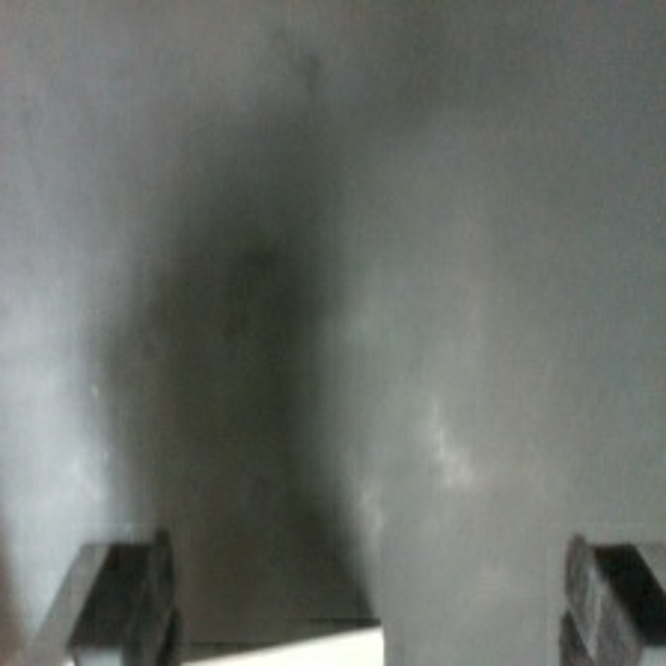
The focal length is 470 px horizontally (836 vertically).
Prompt: Tell me the distance between pixel [248, 465] and pixel [432, 480]. I need it in inches. Reply in plain English.
Response: The distance separating pixel [248, 465] and pixel [432, 480] is roughly 2.2 inches.

Prompt: Pixel [495, 542] from pixel [417, 456], distance in inches? Reply in plain English.
Response: The actual distance between pixel [495, 542] and pixel [417, 456] is close to 1.3 inches.

Prompt: Straight-line distance, pixel [78, 334] to pixel [631, 370] in inches? Reply in plain English.
Response: Going straight from pixel [78, 334] to pixel [631, 370] covers 6.3 inches.

Prompt: hey which is further back, pixel [432, 480] or pixel [78, 334]
Reply in plain English.
Response: Out of pixel [432, 480] and pixel [78, 334], the one further from the camera is pixel [432, 480].

Prompt: For this image, is the camera closer to pixel [483, 628] or not, when compared with pixel [248, 465]?
Response: No.

Prompt: Pixel [417, 456] is how far from the camera in inches? Reply in plain English.
Response: The range from the camera to pixel [417, 456] is 5.7 inches.

Prompt: is pixel [495, 542] closer than 15 inches to the camera
Response: Yes.

